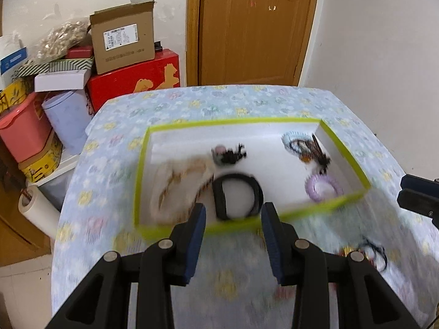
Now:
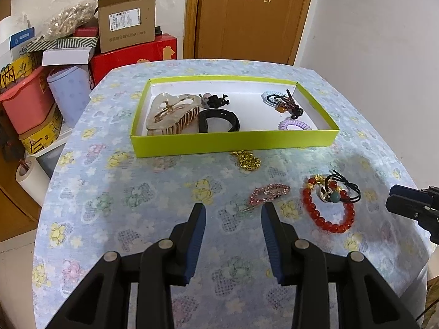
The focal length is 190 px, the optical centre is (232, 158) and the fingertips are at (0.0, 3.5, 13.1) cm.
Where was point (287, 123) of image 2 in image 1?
[314, 180]
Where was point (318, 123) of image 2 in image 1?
[346, 173]
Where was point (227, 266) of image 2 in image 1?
out of view
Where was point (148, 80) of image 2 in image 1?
[148, 127]
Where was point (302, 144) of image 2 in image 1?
[331, 207]
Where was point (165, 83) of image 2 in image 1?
[168, 131]
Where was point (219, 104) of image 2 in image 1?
[235, 160]
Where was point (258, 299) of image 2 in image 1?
out of view
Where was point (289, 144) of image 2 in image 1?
[318, 210]
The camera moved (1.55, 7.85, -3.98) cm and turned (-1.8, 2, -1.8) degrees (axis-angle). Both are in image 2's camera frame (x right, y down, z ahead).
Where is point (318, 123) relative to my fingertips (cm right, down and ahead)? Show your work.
Match in image 1: (346, 173)
Lens distortion: too large to triangulate
Estimated depth ≈ 29.2 cm
Right of the camera ≈ 14.4 cm
Down from the camera ≈ -5.9 cm
Offset = (right, down, depth) − fingertips = (14.4, -5.9, 29.2) − (0.0, 3.5, 13.1) = (14.4, -9.4, 16.1) cm
Would the fingertips close on that exact spot? no
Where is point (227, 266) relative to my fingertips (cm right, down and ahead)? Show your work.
Match in image 1: out of view, so can't triangulate
Estimated depth ≈ 14.1 cm
Right of the camera ≈ -0.5 cm
Down from the camera ≈ 9.0 cm
Offset = (right, down, depth) − fingertips = (-0.5, 9.0, 14.1) − (0.0, 3.5, 13.1) = (-0.5, 5.5, 1.0) cm
Would the fingertips close on that exact spot? no
